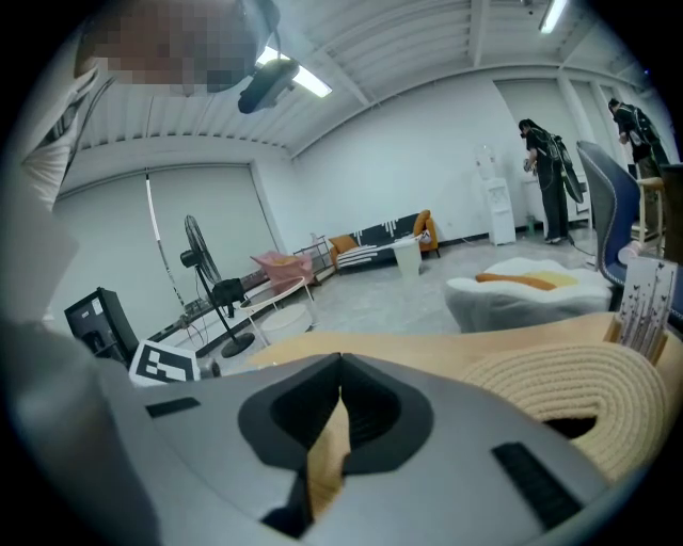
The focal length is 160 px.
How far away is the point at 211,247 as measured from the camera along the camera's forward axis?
6.255 ft

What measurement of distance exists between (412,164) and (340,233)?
185.5 centimetres

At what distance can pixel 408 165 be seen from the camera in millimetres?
2256

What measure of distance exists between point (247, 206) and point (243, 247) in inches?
29.78

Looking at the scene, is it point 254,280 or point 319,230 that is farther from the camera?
point 319,230

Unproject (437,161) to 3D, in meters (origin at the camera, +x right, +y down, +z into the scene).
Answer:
(1.453, -1.792, 2.023)

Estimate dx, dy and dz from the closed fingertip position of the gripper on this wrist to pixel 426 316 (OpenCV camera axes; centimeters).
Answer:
(58.6, 24.3, 94.8)

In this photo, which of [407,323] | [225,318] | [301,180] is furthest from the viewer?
[301,180]

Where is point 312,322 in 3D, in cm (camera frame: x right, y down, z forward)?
(-32.1, 47.0, 152.1)

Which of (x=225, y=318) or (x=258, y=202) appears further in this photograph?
(x=258, y=202)

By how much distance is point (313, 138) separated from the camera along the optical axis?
2.590 meters

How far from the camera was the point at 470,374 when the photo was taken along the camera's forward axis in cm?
19.5

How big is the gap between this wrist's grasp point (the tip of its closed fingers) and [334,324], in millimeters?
1318

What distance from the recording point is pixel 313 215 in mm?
3428

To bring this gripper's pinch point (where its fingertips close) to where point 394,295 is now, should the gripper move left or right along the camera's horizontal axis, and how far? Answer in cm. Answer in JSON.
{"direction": "right", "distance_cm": 48.3}

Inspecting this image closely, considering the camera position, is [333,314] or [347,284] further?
[347,284]

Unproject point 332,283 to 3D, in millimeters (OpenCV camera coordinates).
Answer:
(-205, 139, 2607)

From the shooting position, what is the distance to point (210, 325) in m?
1.612

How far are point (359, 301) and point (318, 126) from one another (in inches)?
130.83

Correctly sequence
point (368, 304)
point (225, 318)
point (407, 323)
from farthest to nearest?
point (225, 318) > point (368, 304) > point (407, 323)

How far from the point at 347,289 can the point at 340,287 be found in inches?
7.18

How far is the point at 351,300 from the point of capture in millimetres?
1752

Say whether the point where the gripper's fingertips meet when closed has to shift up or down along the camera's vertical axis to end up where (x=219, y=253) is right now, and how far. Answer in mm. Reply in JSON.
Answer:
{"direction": "up", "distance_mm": 368}

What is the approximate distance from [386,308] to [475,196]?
7.664 ft

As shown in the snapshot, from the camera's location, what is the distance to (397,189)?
249.2 centimetres

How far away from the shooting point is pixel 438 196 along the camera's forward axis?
88.01 inches

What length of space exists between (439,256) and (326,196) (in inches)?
96.10
